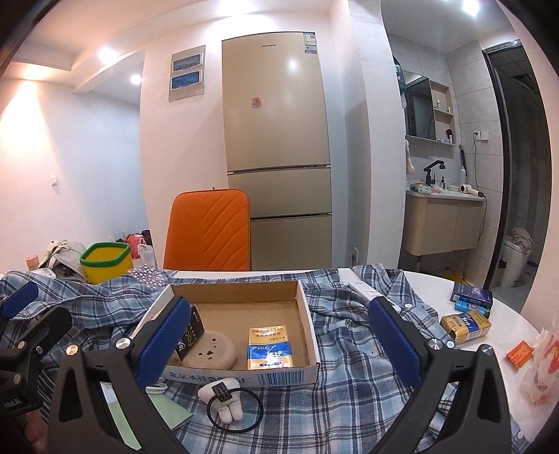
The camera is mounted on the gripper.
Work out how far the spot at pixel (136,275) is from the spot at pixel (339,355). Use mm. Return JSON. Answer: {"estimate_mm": 428}
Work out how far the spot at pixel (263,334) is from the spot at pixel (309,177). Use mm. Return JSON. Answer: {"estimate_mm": 871}
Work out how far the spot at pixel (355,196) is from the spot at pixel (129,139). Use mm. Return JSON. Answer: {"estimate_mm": 3253}
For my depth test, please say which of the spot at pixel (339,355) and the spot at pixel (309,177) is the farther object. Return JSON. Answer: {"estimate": "spot at pixel (309,177)"}
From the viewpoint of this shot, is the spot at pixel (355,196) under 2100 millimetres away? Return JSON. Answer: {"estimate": true}
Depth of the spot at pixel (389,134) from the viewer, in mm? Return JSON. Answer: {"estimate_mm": 993}
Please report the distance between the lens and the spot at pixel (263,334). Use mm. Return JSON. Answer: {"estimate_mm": 262}
